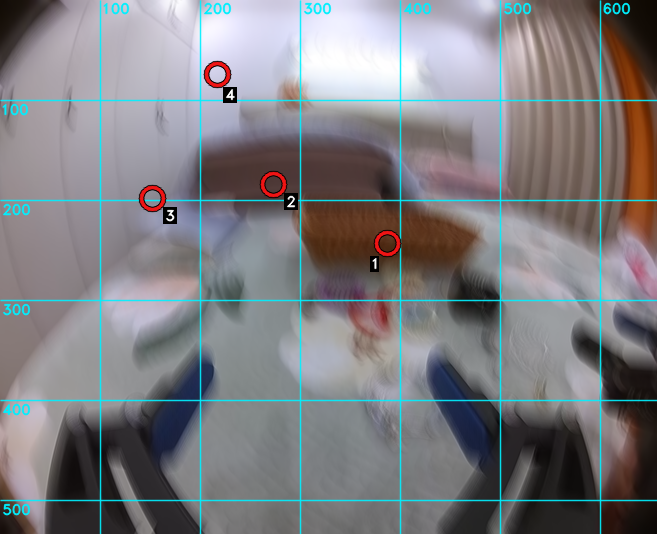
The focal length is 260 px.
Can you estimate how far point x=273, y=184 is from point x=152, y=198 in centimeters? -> Around 113.6 centimeters.
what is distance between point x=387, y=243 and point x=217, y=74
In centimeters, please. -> Around 223.8 centimeters.
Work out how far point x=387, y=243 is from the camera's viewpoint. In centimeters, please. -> Around 33.1 centimeters.
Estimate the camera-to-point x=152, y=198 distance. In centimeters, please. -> Around 132.0 centimeters.
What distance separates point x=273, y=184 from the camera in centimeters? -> Around 74.5 centimeters.
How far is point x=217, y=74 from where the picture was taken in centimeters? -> Around 154.0 centimeters.
